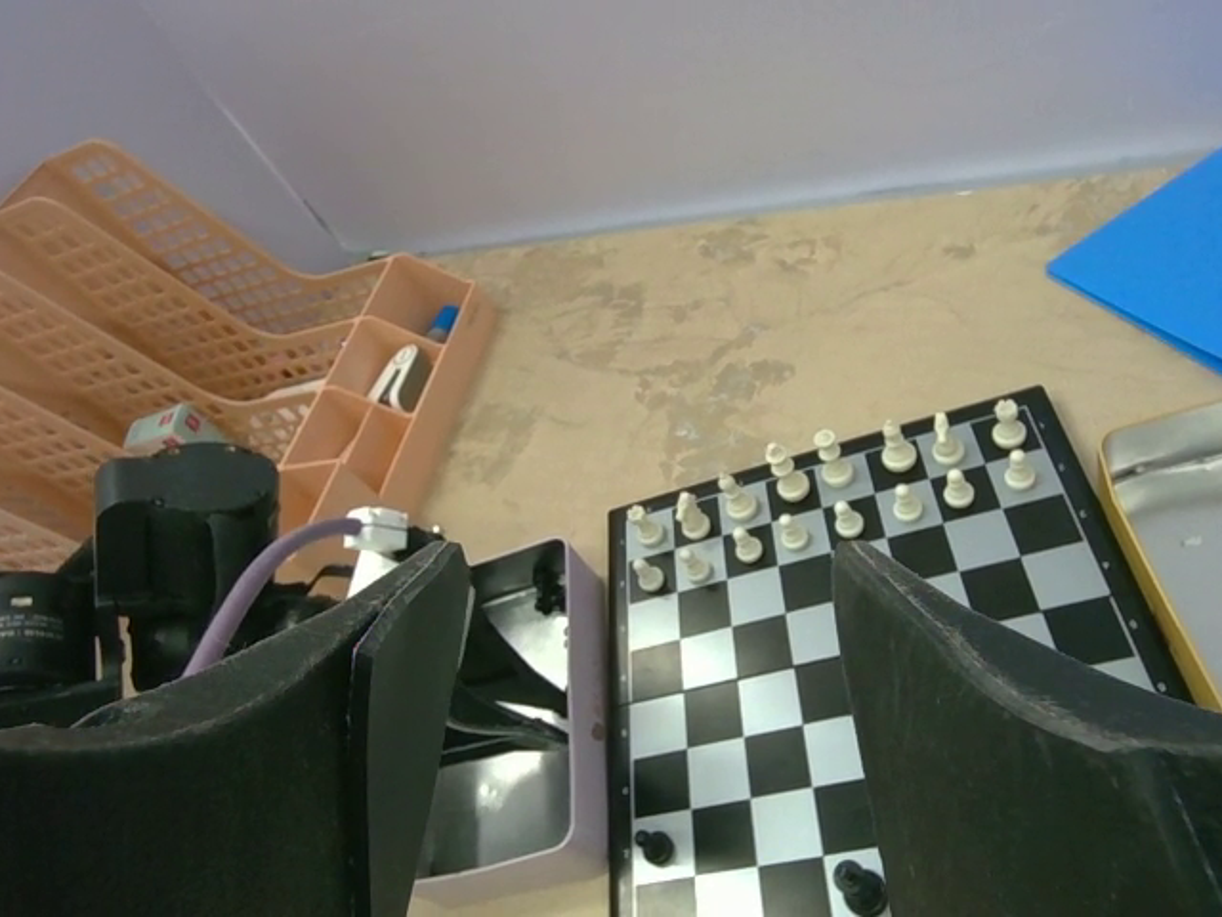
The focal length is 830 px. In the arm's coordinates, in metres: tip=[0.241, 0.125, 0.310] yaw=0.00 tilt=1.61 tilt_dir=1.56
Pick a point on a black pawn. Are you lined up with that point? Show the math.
Black pawn: at (858, 883)
Spot straight below the gripper: (924, 915)
Error right in the image: about -0.025 m
Error up in the image: about 0.013 m
Image right, in the arm's axes = (cos(yaw), sin(yaw)) = (cos(0.00), sin(0.00)) = (1.000, 0.000)
Image up, in the arm's axes = (-sin(yaw), cos(yaw)) = (0.000, 1.000)
Move = error right * image right + error up * image up = -0.025 * (1.000, 0.000) + 0.013 * (0.000, 1.000) = (-0.025, 0.013) m
Target = tip + move = (0.241, 0.125) + (-0.025, 0.013) = (0.216, 0.138) m
Distance to move = sqrt((-0.025)^2 + 0.013^2) = 0.028 m
Lined up (within 0.02 m)? 0.028 >= 0.02, so no
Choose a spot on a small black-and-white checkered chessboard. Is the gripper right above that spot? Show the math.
Small black-and-white checkered chessboard: at (734, 759)
Spot straight below the gripper: (924, 915)
Error right in the image: about -0.081 m
Error up in the image: about 0.081 m
Image right, in the arm's axes = (cos(yaw), sin(yaw)) = (cos(0.00), sin(0.00)) = (1.000, 0.000)
Image up, in the arm's axes = (-sin(yaw), cos(yaw)) = (0.000, 1.000)
Move = error right * image right + error up * image up = -0.081 * (1.000, 0.000) + 0.081 * (0.000, 1.000) = (-0.081, 0.081) m
Target = tip + move = (0.241, 0.125) + (-0.081, 0.081) = (0.160, 0.206) m
Distance to move = sqrt((-0.081)^2 + 0.081^2) = 0.115 m
Lined up (within 0.02 m)? 0.115 >= 0.02, so no
